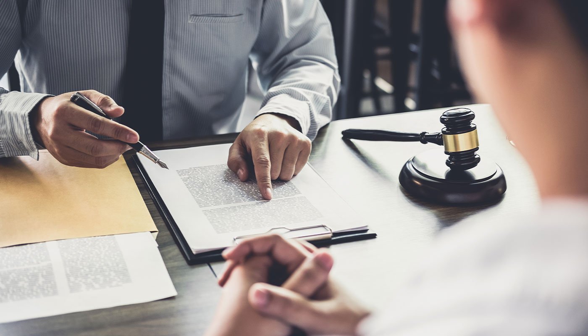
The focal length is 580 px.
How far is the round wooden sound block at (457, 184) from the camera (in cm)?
101.1
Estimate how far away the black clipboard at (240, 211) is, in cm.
87.6
